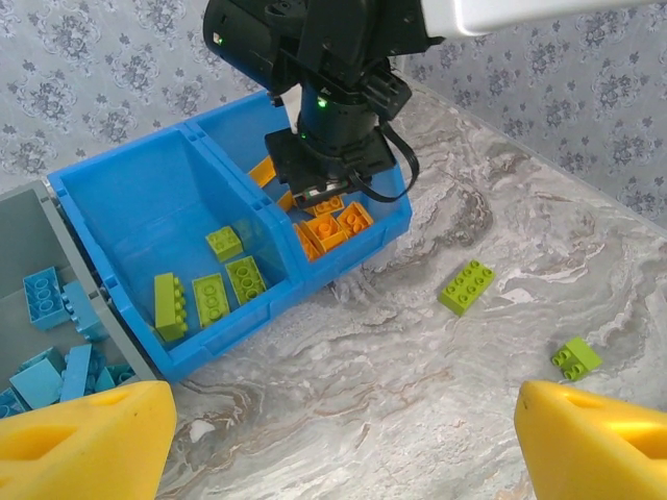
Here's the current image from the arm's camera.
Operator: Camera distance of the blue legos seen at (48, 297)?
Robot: 42.4 centimeters.
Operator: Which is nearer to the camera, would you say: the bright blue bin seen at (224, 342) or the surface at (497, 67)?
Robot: The bright blue bin seen at (224, 342) is nearer the lens.
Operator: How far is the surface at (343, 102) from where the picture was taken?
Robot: 25.5 centimeters or so.
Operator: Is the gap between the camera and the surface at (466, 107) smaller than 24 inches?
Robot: no
